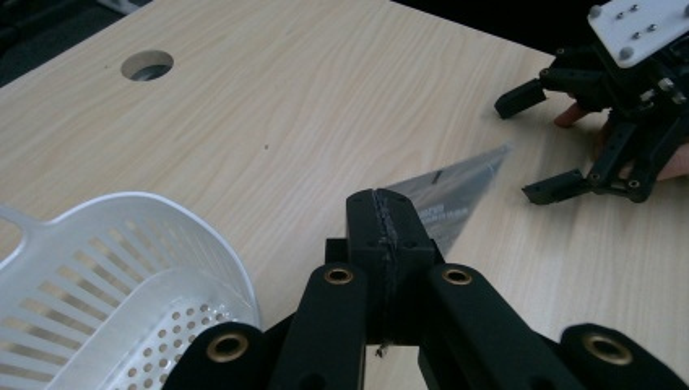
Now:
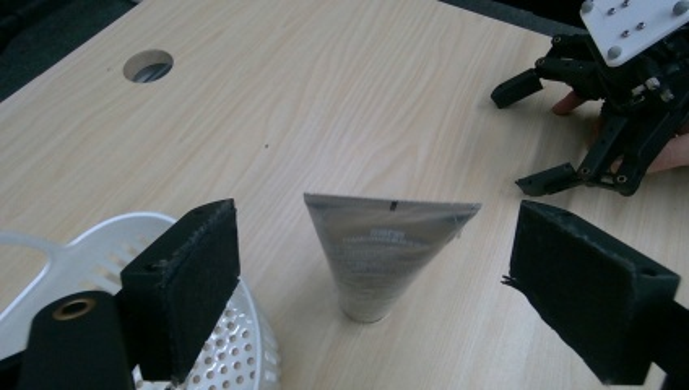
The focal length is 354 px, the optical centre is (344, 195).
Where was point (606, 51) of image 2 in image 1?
[618, 52]
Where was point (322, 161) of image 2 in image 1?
[324, 164]
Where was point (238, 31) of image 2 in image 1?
[241, 36]
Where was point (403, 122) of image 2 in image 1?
[407, 129]
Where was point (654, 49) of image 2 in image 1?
[663, 53]
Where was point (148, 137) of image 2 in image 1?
[143, 134]
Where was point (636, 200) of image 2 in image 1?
[643, 212]
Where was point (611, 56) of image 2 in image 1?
[624, 56]
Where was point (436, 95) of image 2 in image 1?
[439, 104]
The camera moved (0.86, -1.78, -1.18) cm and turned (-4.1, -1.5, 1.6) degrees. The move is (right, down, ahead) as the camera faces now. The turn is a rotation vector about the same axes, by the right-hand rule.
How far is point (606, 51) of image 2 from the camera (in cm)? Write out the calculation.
Match in image 1: (618, 52)
Lens distortion: small
Corrected for the turn = (618, 52) rotated by (4.1, 1.5, -1.6) degrees = (638, 10)
Disparity in y = 10 - 51 = -41 px
Pixels from centre = 10 - 195 = -185 px
Depth = (focal length × move down - pixels from centre × move ahead) / disparity = (354 × (-1.78) - (-185) × (-1.18)) / (-41) = (-630.12 - 218.3) / (-41) = -848.42 / (-41) = 20.7 cm
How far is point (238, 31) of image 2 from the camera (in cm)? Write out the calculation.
Match in image 1: (241, 36)
Lens distortion: small
Corrected for the turn = (241, 36) rotated by (4.1, 1.5, -1.6) degrees = (243, 9)
Disparity in y = 9 - 31 = -22 px
Pixels from centre = 9 - 195 = -186 px
Depth = (focal length × move down - pixels from centre × move ahead) / disparity = (354 × (-1.78) - (-186) × (-1.18)) / (-22) = (-630.12 - 219.48) / (-22) = -849.6 / (-22) = 38.6 cm
